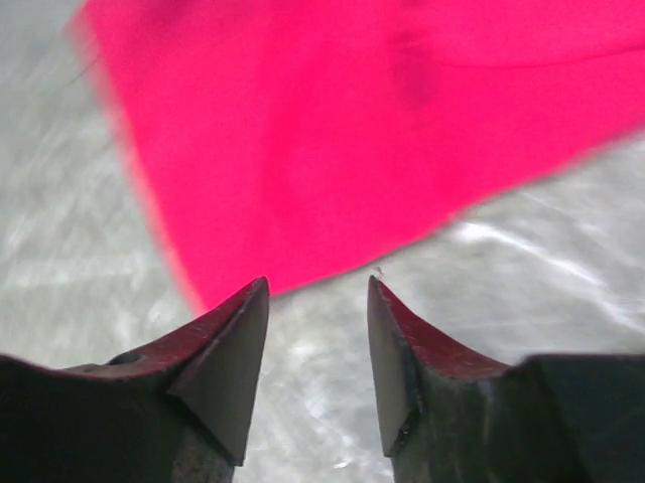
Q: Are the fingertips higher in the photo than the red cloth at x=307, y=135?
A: No.
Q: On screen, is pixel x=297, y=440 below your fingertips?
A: Yes.
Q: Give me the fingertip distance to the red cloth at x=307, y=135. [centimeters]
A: 13.4 cm.
